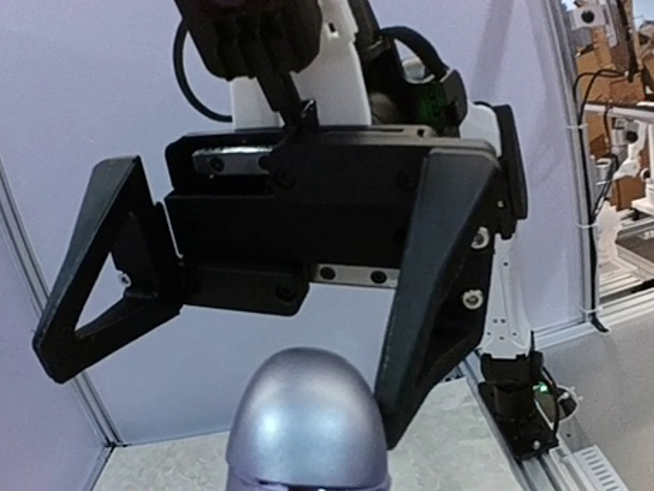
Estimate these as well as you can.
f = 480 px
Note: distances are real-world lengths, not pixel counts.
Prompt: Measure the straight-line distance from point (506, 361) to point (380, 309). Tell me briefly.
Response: Best guess: 286 millimetres.

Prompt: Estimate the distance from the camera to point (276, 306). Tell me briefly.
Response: 178 millimetres from the camera.

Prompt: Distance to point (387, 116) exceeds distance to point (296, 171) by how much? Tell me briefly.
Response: The gap is 89 millimetres.

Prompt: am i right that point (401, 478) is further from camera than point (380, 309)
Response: no

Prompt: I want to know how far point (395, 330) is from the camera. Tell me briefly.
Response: Point (395, 330) sits about 100 millimetres away.

